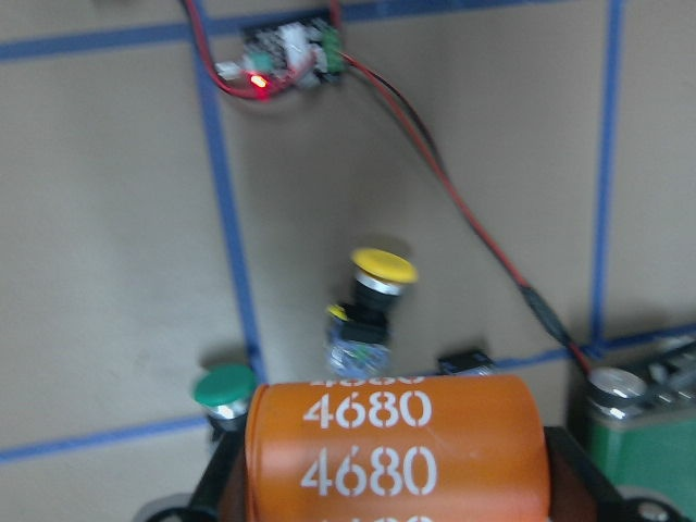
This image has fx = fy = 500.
* **depth reading for the green-capped button at (231, 383) (millimeters):** 307
* **estimated width of the green-capped button at (231, 383) (millimeters):** 37
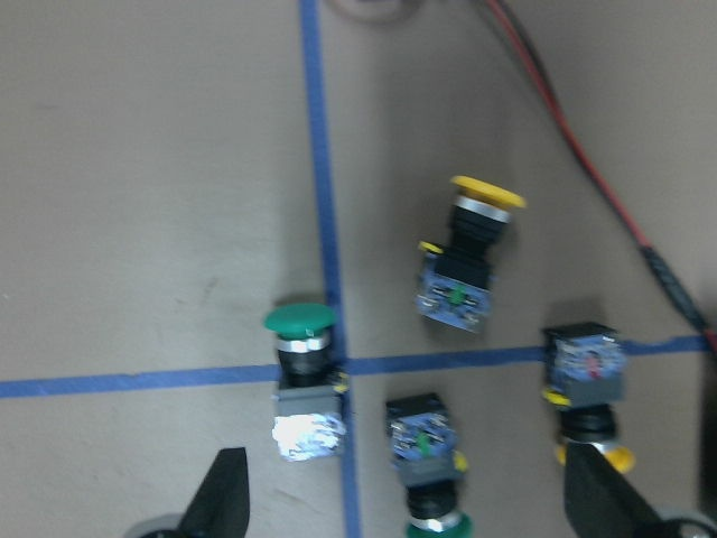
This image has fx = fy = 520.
* **depth reading for the green-capped button at (303, 319) (millimeters):** 269
